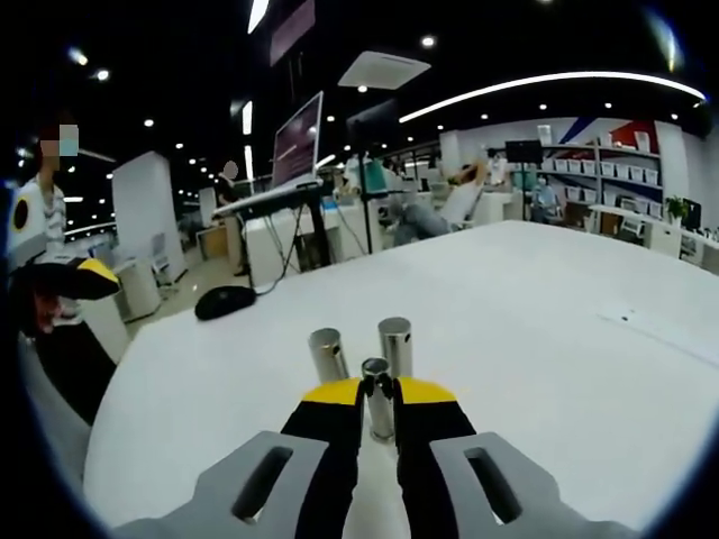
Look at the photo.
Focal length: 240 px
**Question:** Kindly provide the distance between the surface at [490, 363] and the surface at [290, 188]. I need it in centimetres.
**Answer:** 48.2

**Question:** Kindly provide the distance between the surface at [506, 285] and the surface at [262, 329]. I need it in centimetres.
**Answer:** 33.0

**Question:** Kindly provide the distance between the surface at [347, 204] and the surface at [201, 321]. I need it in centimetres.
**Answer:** 184.3

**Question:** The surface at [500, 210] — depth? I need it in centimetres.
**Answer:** 293.2

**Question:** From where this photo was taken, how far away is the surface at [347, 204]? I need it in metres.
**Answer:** 2.008

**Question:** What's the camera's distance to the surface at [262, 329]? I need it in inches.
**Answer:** 10.4

